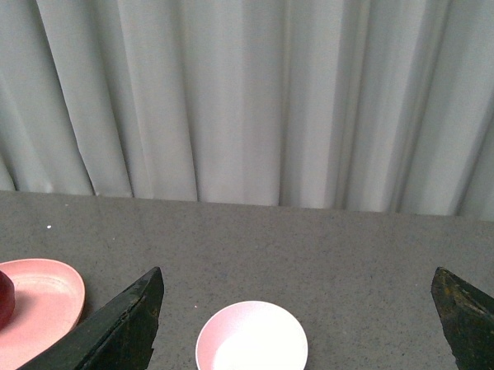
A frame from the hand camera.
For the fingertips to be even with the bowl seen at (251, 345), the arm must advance 190 millimetres.
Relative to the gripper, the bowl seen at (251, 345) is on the left.
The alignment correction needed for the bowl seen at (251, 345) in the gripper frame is 24 millimetres to the left and 293 millimetres down.
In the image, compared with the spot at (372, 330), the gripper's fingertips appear higher.
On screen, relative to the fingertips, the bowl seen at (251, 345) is lower.
